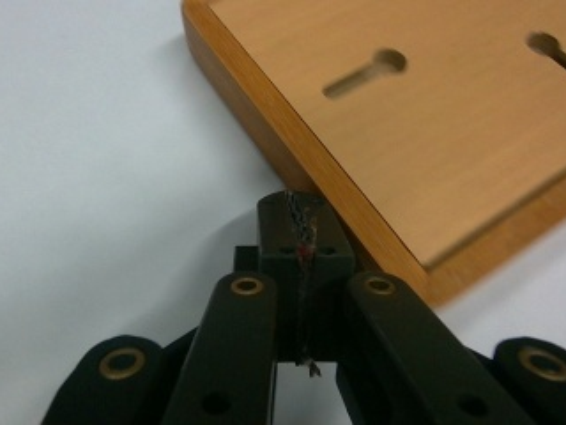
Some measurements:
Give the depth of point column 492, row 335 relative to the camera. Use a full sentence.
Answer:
The depth at point column 492, row 335 is 4.1 inches.
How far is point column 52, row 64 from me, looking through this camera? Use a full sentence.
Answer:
From where the picture was taken, point column 52, row 64 is about 5.5 inches away.
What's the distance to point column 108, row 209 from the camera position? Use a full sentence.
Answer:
Point column 108, row 209 appears at a camera distance of 4.5 inches.
